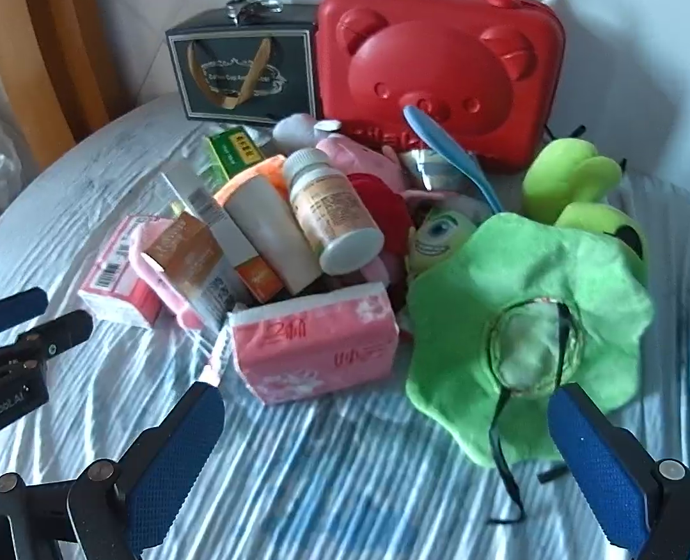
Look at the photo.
From this vantage point, how far off is pixel <205, 486>? Roughly 278 mm.
how far away is pixel <364, 128> from the camera in this shot Roughly 474 mm.
Calculate the distance from pixel <390, 418> to pixel <284, 553>. Roughly 142 mm.
Taking 200 mm as the threshold, is pixel <284, 553> beyond it from the camera? Reply YES or NO. YES.
